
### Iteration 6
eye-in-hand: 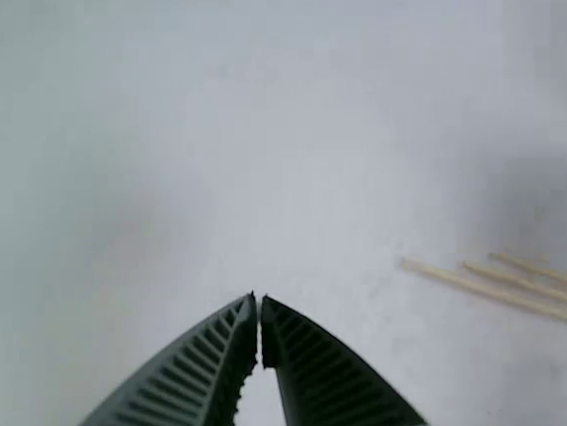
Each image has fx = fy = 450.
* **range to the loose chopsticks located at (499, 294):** 261mm
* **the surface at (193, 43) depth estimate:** 317mm

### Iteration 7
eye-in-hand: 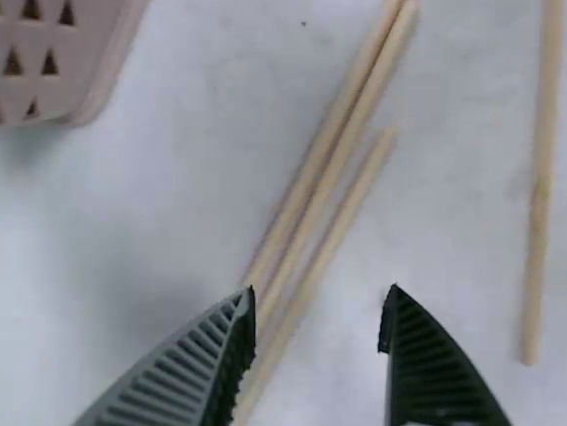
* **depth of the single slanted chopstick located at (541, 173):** 166mm
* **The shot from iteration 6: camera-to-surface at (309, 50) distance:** 306mm
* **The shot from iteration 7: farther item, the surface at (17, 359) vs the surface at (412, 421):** the surface at (17, 359)

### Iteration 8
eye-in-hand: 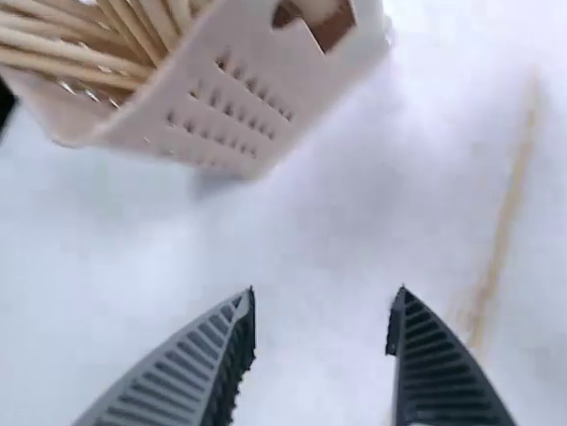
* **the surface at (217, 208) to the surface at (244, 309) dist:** 167mm
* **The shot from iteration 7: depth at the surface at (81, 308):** 195mm
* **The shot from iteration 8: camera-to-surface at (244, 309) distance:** 123mm
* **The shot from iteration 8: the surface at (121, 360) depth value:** 312mm
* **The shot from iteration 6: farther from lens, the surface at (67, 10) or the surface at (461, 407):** the surface at (67, 10)
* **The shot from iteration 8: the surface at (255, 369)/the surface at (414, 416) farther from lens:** the surface at (255, 369)
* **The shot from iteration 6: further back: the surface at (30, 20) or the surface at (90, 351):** the surface at (30, 20)
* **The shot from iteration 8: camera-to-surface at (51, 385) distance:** 326mm
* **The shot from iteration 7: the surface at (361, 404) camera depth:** 200mm
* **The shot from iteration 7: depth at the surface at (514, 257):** 177mm
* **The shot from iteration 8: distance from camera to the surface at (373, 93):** 258mm
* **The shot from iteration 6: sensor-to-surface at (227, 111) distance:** 303mm
